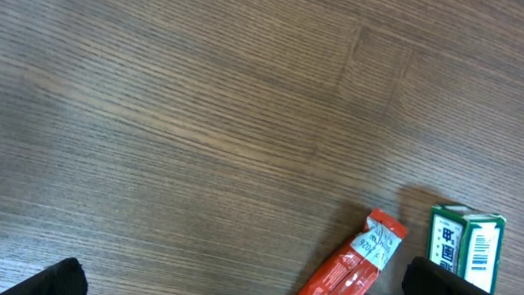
For the green snack packet, what's the left/right correction for the gripper (centimetres)? Round it.
right: 13 centimeters
What's the along-axis gap between the gripper tips and the green snack packet (centimetres)? Round it.
8 centimeters
